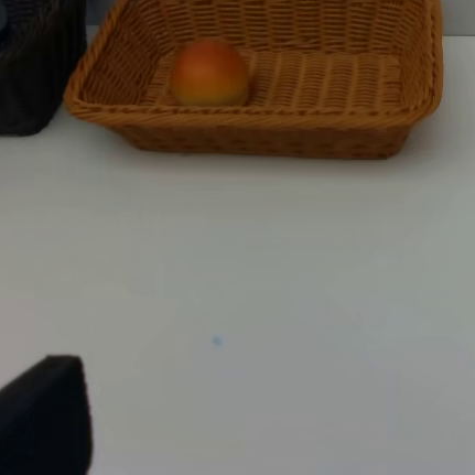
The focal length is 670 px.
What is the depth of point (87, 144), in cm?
59.2
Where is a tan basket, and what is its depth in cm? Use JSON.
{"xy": [260, 133], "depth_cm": 53.6}
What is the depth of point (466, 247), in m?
0.496
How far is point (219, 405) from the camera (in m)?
0.416
